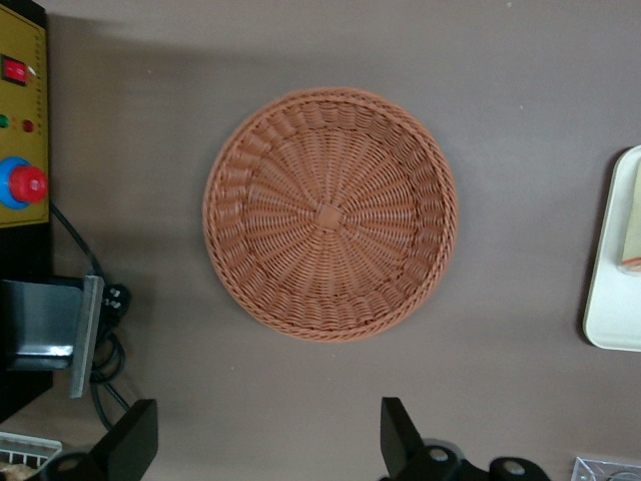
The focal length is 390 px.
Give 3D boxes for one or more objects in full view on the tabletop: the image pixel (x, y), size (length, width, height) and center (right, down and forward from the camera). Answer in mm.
1. brown wicker basket: [330, 214]; [286, 284, 57]; [13, -28, 476] mm

